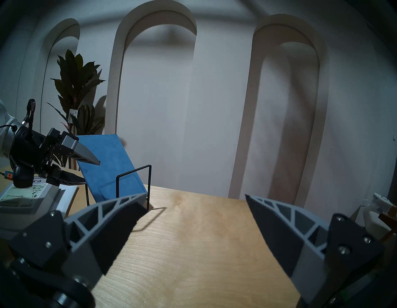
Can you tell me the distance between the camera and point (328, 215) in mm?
1363

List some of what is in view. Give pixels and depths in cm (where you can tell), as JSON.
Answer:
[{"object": "rack", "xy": [149, 182]}, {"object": "blue book", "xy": [112, 163], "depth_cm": 37.6}]

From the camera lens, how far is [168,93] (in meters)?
1.498

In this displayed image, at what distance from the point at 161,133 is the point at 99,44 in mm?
1102

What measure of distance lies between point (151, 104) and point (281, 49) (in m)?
1.442

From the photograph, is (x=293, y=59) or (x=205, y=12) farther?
(x=293, y=59)

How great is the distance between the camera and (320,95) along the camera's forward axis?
1311mm

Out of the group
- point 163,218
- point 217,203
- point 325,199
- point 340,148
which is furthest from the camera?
point 325,199

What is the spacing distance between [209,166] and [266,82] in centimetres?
100.2

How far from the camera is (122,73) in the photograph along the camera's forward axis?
1.508 m

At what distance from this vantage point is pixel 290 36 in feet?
4.272

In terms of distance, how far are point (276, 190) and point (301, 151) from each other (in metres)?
0.495

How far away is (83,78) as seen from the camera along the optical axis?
1.133m

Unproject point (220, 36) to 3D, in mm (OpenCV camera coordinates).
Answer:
(204, -1026, 1200)

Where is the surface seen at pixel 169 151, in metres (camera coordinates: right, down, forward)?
(-0.281, -0.021, 1.596)

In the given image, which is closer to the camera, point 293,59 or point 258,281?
point 258,281

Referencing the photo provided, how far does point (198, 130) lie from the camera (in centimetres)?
135.5

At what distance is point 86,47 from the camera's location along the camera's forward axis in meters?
1.292
